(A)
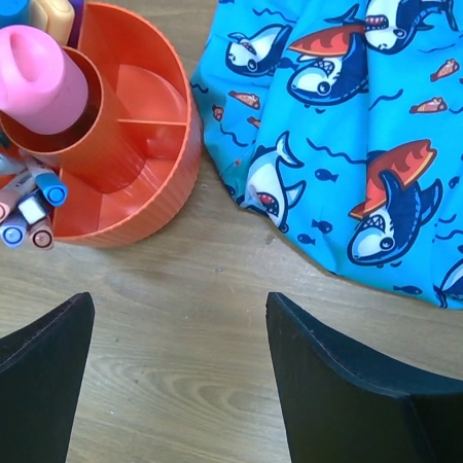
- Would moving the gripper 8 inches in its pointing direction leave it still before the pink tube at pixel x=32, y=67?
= No.
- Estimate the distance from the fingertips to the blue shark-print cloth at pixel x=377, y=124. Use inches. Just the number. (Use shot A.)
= 7.5
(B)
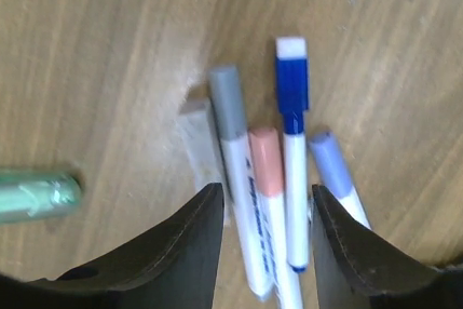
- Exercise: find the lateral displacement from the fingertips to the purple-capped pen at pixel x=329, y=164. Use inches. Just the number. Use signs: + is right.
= 1.0
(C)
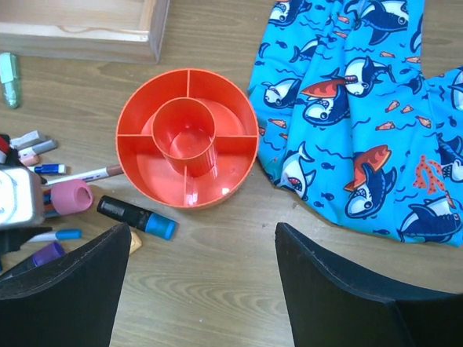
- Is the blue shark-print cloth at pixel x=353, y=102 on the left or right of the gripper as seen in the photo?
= right
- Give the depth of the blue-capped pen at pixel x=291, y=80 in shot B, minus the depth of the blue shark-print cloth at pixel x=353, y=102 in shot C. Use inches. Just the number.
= -7.2
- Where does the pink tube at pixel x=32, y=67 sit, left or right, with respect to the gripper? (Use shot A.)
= left
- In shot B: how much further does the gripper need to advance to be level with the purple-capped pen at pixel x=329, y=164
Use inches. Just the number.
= 1.2
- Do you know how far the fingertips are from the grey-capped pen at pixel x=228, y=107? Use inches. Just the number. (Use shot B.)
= 1.7
